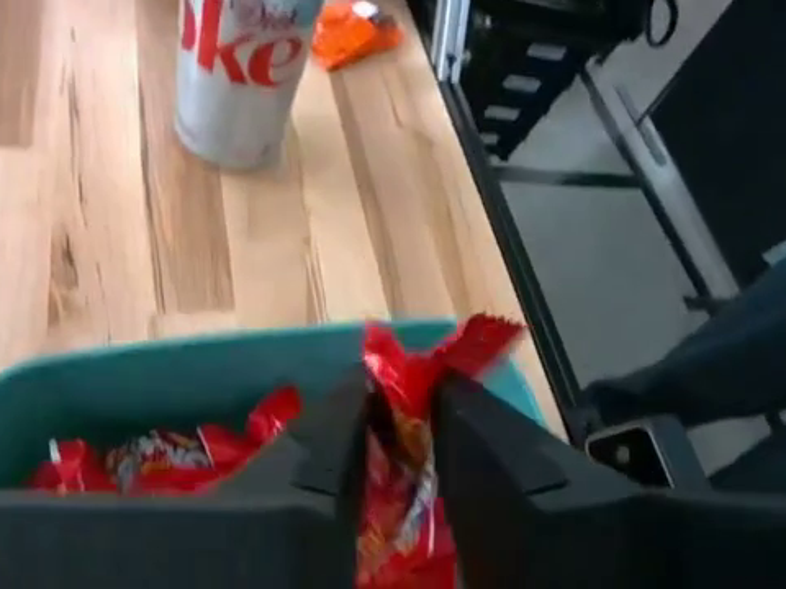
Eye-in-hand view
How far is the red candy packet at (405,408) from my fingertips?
0.4 inches
